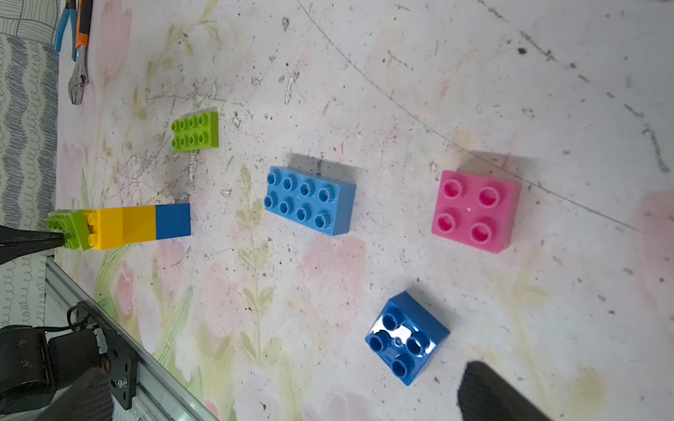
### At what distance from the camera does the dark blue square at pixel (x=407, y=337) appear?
8 inches

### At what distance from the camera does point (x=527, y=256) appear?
8 inches

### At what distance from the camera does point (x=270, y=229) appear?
12 inches

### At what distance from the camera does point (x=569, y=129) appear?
7 inches

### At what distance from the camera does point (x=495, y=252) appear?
7 inches

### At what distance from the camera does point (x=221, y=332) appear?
13 inches

